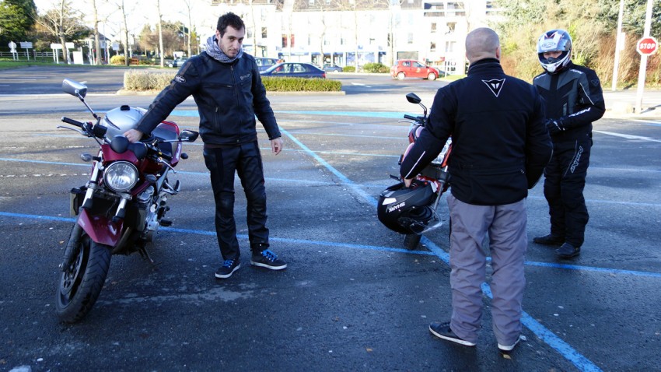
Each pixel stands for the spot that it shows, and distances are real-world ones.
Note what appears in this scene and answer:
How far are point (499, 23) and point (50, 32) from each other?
59990mm

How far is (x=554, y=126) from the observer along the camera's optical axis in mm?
4652

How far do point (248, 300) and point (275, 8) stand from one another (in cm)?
7997

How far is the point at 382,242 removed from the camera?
515 cm

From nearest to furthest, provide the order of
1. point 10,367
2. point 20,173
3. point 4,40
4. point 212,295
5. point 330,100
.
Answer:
point 10,367
point 212,295
point 20,173
point 330,100
point 4,40

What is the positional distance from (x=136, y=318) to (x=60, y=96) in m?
21.0

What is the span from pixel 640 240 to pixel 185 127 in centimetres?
1032

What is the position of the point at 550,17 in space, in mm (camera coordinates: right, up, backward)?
(14341, 10952, -34688)

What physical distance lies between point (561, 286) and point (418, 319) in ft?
4.37

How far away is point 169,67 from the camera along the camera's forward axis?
193 ft

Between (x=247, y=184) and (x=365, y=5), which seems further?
(x=365, y=5)

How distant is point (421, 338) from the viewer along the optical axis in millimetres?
3348

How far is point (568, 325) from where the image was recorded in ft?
11.6

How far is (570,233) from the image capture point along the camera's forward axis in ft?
15.8

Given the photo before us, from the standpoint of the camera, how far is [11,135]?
37.1 ft

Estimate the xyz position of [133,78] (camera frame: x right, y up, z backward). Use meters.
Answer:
(-8.63, 4.71, -23.34)

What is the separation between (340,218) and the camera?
588 cm

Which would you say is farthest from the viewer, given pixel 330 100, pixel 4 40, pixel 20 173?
pixel 4 40

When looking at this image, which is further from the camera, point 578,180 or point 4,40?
point 4,40

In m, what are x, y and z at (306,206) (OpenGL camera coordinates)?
(-0.28, -0.24, -6.32)

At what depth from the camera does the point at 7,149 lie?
31.6 ft

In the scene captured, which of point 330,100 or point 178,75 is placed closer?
point 178,75

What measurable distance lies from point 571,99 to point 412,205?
1.71 meters
